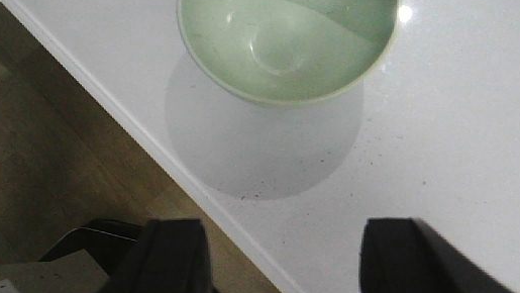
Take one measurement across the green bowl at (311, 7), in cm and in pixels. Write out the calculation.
True span ≈ 12.8 cm
Endpoints: (178, 7), (396, 7)
Span in pixels = 396 − 178 = 218 px
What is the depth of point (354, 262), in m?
0.309
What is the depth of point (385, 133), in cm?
33.4
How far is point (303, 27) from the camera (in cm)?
35.2
